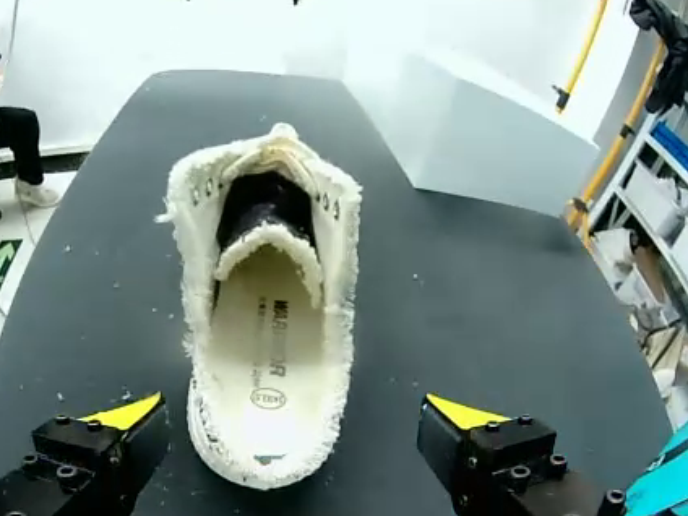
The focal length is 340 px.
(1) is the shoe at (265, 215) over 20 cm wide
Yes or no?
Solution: No
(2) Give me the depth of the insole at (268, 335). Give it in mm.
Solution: 188 mm
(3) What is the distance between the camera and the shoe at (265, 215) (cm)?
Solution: 17.8 cm
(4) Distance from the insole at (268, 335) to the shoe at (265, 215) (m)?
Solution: 0.065 m
